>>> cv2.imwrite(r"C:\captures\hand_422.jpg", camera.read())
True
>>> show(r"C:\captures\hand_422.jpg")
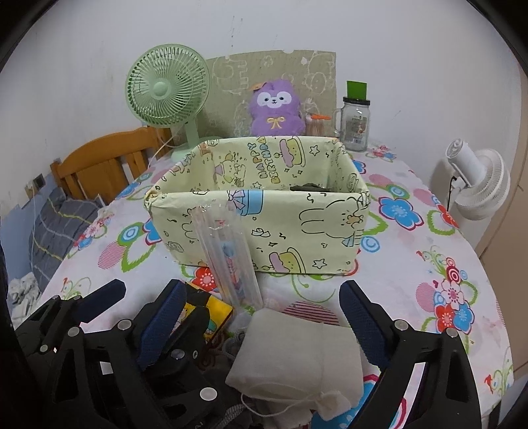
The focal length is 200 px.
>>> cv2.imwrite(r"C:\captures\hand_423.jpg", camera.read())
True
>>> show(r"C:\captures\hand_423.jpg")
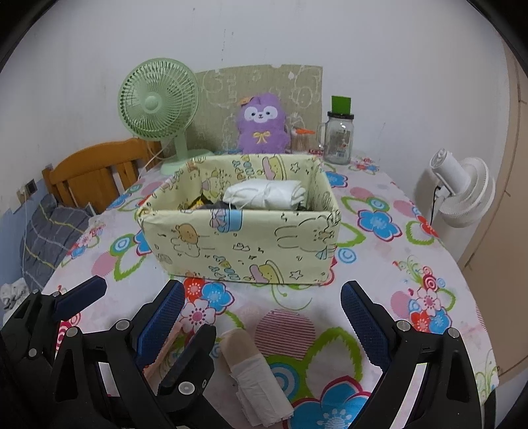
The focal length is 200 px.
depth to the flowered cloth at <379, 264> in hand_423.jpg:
23.1 centimetres
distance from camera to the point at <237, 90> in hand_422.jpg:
51.7 centimetres
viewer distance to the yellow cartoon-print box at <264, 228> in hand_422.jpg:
16.3 centimetres
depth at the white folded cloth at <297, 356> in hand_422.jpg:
10.9 centimetres
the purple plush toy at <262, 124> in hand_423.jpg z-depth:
48.3 centimetres
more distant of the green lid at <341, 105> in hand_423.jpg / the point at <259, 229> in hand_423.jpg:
the green lid at <341, 105> in hand_423.jpg
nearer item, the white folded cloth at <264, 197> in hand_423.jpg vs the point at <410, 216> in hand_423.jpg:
the white folded cloth at <264, 197> in hand_423.jpg
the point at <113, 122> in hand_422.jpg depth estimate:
57.5 centimetres
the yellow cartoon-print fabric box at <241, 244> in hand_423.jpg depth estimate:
18.3 centimetres
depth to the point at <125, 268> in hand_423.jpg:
24.6 centimetres
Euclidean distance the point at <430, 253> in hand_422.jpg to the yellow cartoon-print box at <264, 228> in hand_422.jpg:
22.4 centimetres
